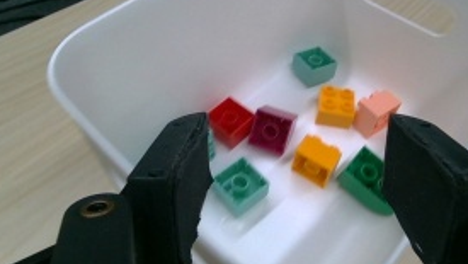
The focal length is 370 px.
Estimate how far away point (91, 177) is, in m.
0.299
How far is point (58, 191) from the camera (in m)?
0.290
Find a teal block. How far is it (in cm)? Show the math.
Location: (240, 186)
Opposite edges: (223, 200), (258, 172)
Size in the image = sqrt((258 - 223)**2 + (200 - 172)**2) = 45 px
Physical size ~ 3.3 cm
Distance from the camera = focal length * physical size / size in the image = 370 * 3.3 / 45 = 27.1 cm
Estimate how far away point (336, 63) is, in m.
0.366
